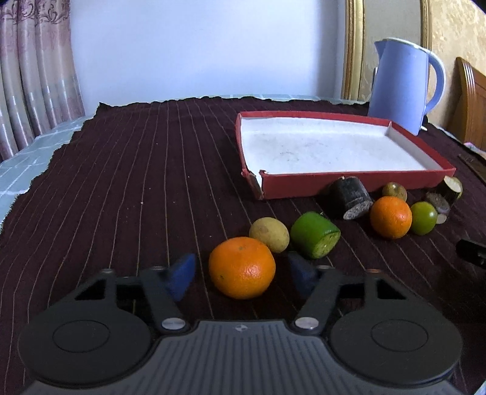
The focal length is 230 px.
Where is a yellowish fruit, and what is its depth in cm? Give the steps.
Pixel: (269, 231)
Edges: (254, 222), (287, 244)
Size in pixels = √((287 - 254)² + (244 - 222)²) = 40 px
Actual size ≈ 3.0 cm
Distance = focal length × actual size / size in pixels = 230 × 3.0 / 40 = 17.2 cm
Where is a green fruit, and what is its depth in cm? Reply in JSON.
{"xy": [424, 214], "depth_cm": 16.6}
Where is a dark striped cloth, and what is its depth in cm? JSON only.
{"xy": [147, 185], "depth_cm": 24.5}
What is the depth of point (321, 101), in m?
0.55
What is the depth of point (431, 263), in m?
0.15
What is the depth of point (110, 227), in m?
0.19
